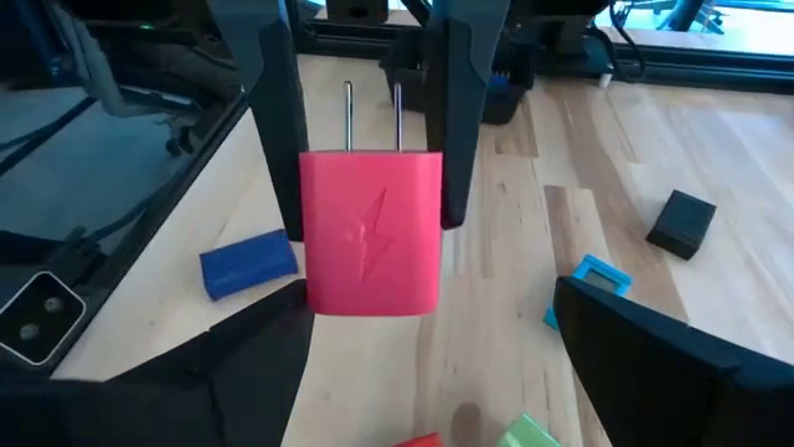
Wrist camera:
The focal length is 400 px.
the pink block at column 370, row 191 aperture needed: 3 cm
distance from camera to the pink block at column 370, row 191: 9 cm
